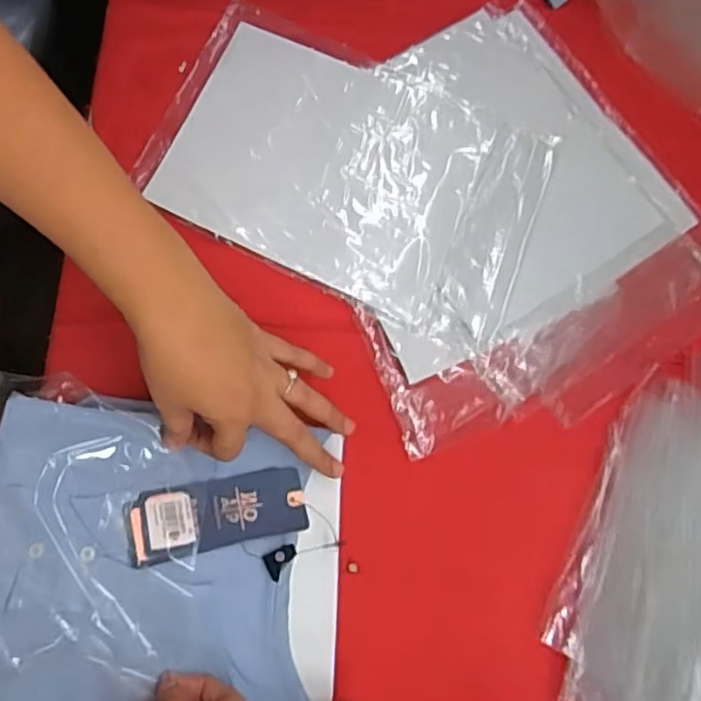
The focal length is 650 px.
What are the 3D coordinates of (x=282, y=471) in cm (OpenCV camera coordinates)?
(-5.6, 8.9, 50.8)

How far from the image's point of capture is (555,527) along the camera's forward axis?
55.6 centimetres

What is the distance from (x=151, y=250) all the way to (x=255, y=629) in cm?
28.4

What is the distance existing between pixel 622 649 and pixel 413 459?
18.3cm

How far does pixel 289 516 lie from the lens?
497mm

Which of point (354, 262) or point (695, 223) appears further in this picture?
point (695, 223)

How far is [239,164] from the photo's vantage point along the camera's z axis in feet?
1.817

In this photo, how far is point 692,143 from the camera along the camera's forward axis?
0.651 m

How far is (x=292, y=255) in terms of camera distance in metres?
0.542

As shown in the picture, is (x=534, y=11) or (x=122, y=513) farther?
(x=534, y=11)

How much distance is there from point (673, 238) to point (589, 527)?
0.865 feet

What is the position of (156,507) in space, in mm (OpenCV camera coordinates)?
(-143, 111, 467)

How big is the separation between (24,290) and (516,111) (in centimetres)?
73.8

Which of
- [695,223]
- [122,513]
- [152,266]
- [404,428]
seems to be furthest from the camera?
[695,223]

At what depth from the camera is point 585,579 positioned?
539mm

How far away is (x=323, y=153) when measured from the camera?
0.570 metres

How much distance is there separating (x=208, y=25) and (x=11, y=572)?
491mm

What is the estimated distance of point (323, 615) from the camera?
490mm

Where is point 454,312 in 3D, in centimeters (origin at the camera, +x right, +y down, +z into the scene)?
(8.0, -3.6, 56.4)

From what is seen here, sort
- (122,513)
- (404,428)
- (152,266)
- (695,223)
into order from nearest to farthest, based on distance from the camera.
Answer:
(152,266), (122,513), (404,428), (695,223)

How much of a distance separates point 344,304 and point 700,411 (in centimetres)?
28.6

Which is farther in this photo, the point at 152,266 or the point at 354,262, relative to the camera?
the point at 354,262

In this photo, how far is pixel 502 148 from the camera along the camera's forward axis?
598 mm
